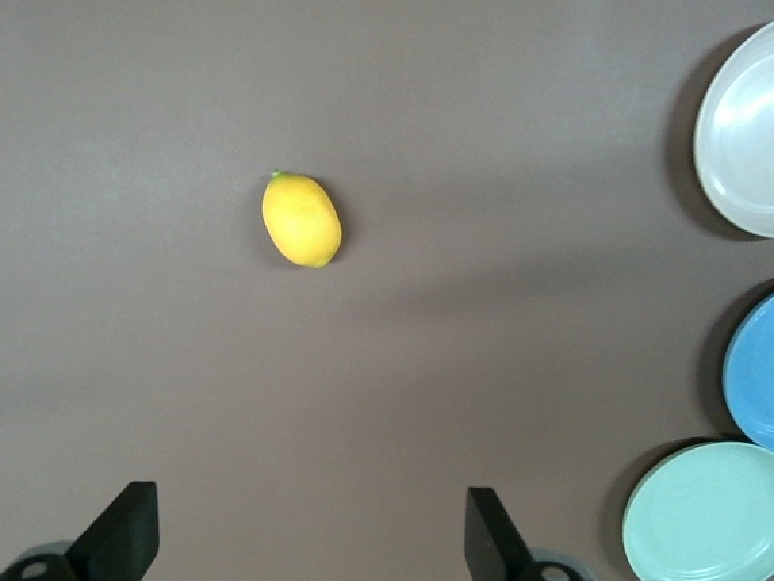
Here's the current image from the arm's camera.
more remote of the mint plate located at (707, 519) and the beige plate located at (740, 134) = the mint plate
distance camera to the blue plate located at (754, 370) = 54 cm
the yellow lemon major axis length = 9 cm
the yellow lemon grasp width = 6 cm
